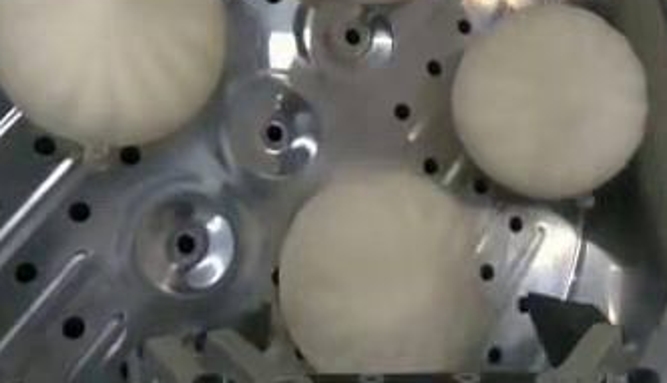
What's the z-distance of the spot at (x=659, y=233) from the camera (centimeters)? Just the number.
23.1
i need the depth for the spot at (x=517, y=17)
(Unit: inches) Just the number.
9.8
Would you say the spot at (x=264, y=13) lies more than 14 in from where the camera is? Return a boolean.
False
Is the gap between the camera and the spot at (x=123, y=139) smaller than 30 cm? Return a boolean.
True
